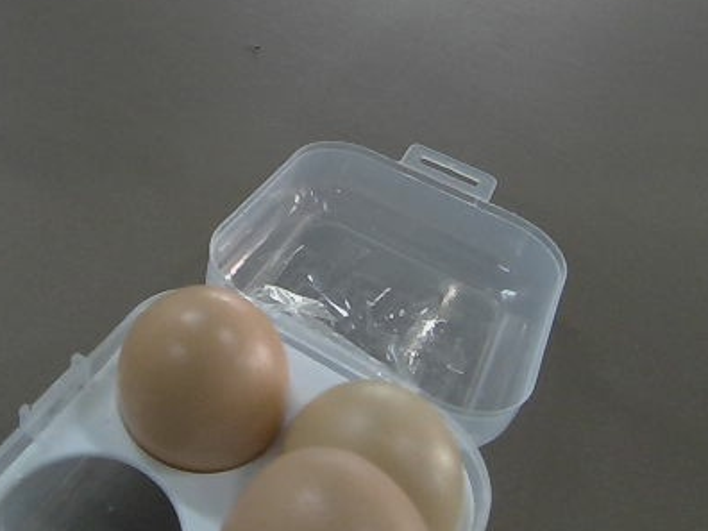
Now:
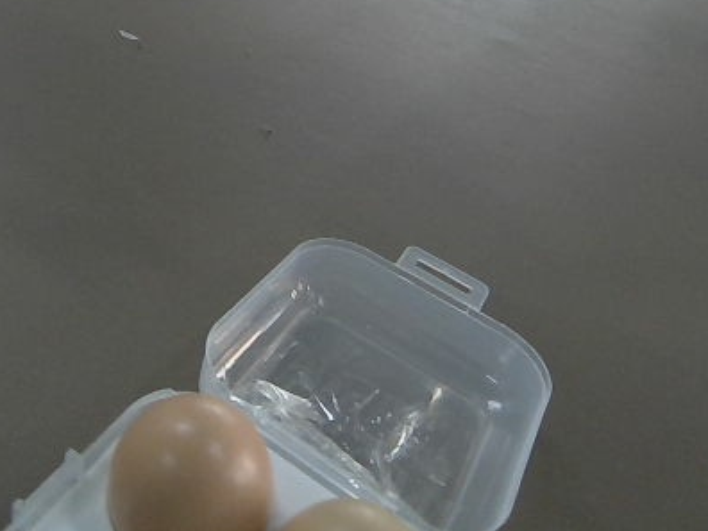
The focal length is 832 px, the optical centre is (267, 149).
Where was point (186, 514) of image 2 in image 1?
[201, 402]
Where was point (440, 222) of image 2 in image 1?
[439, 124]
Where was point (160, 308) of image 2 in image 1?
[158, 223]
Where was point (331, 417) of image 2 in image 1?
[344, 314]
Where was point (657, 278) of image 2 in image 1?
[662, 165]
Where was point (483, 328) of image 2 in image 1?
[493, 218]
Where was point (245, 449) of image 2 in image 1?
[257, 335]
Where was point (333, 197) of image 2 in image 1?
[327, 107]
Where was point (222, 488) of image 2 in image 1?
[235, 375]
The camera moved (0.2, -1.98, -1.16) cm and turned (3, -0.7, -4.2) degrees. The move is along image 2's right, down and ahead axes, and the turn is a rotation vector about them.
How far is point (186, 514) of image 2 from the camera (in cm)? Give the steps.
Match in image 1: (201, 402)
Lens distortion: small
With the camera's turn undone = (201, 402) rotated by (-3, 0.7, 4.2) degrees = (190, 445)
Shift in y = 445 - 514 = -69 px
Pixels from centre = 445 - 149 = 296 px
Depth = (focal length * move down - pixels from centre * move ahead) / shift = (832 * (-1.98) - 296 * (-1.16)) / (-69) = (-1647.36 - (-343.36)) / (-69) = -1304 / (-69) = 18.9 cm
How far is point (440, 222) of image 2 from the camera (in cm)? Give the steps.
Match in image 1: (439, 124)
Lens distortion: small
With the camera's turn undone = (439, 124) rotated by (-3, 0.7, 4.2) degrees = (449, 181)
Shift in y = 181 - 222 = -41 px
Pixels from centre = 181 - 149 = 32 px
Depth = (focal length * move down - pixels from centre * move ahead) / shift = (832 * (-1.98) - 32 * (-1.16)) / (-41) = (-1647.36 - (-37.12)) / (-41) = -1610.24 / (-41) = 39.3 cm
